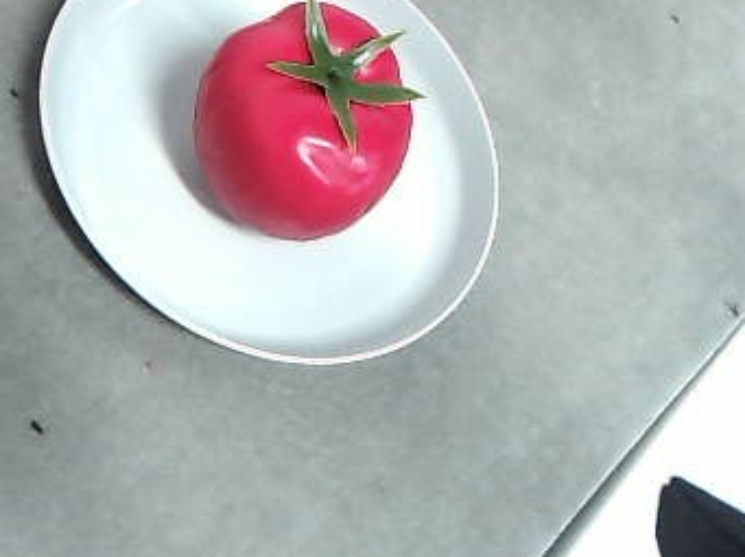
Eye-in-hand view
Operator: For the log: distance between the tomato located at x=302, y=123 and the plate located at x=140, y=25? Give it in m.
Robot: 0.096 m
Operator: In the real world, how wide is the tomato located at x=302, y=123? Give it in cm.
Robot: 7.7 cm
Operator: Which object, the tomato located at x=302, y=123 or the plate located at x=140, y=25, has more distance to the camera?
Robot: the plate
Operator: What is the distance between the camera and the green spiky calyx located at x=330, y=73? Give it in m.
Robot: 0.339 m
